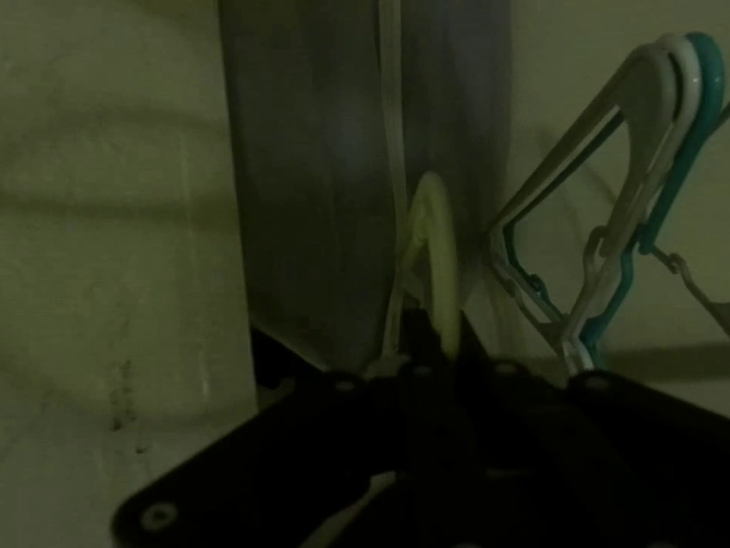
**Question:** Roughly how far is the spot at (194, 373) from the point at (318, 153) in the actual scene (mm)?
**Answer:** 208 millimeters

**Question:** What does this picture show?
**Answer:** A dim view past a dark gripper shows several plastic hangers on the right, a pale curved hook-like piece in the middle, and a pale surface with dark smudges on the left.

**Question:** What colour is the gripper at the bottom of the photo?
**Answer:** Black

**Question:** The spot at (360, 222) to the spot at (54, 434), how far (mm)?
**Answer:** 292 millimeters

**Question:** the spot at (170, 141) or the spot at (481, 58) nearer to camera
**Answer:** the spot at (170, 141)

**Question:** For this image, is the camera closer to the point at (318, 153) or not, when compared with the spot at (138, 414)? (yes/no)
**Answer:** no

